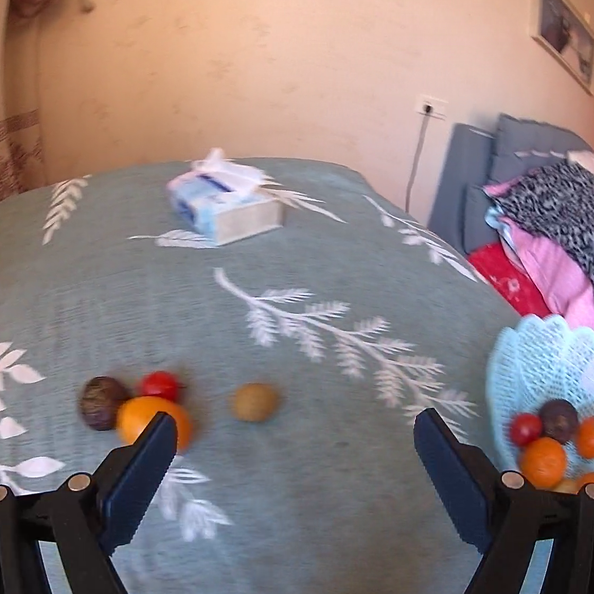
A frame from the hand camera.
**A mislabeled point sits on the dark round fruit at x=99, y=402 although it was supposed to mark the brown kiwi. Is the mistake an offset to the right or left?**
left

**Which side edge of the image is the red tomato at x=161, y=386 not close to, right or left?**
right

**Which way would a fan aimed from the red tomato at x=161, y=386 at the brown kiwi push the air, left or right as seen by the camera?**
right

